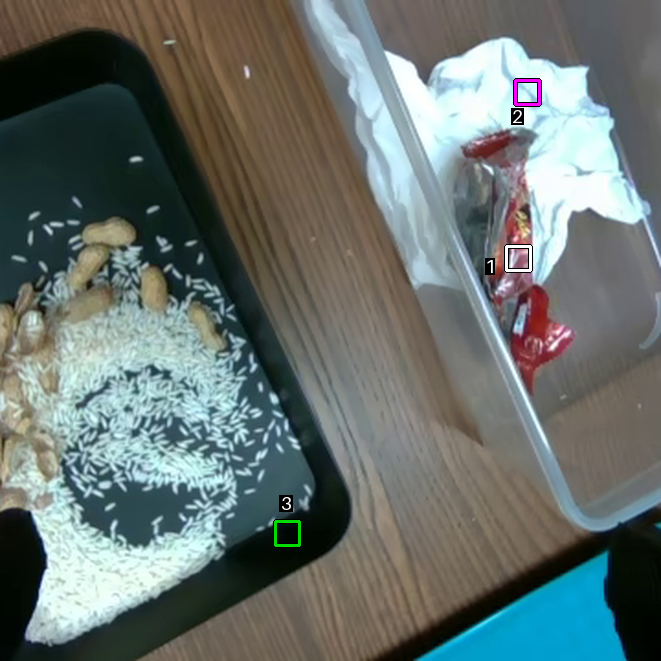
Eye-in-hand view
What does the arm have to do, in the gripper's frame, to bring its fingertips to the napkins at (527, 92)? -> right 11.0 cm; up 4.7 cm; forward 28.3 cm
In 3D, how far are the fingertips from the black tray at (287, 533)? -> about 24.4 cm
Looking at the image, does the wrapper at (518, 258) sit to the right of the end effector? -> yes
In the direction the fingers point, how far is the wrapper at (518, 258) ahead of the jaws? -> about 21.5 cm
